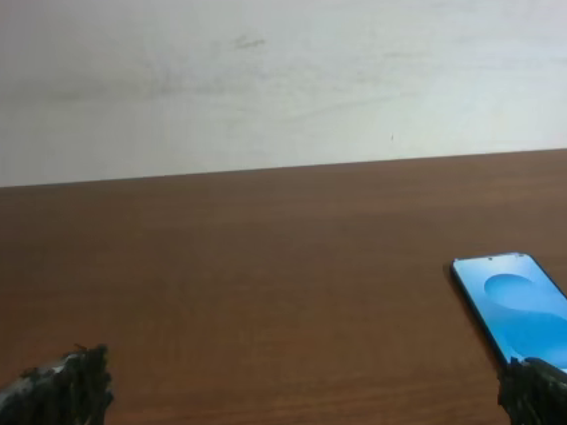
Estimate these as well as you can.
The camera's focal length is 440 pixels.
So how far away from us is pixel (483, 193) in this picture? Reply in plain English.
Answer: The depth is 513 mm.
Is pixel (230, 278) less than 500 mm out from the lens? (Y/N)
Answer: Y.
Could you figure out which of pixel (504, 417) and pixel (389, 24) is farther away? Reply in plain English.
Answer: Pixel (389, 24) sits farther back.
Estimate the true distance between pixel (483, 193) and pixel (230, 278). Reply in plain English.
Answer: About 321 mm apart.
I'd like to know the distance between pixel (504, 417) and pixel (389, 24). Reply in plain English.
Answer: Just about 459 mm.
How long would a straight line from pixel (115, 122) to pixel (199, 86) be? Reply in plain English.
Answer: Estimated: 129 mm.
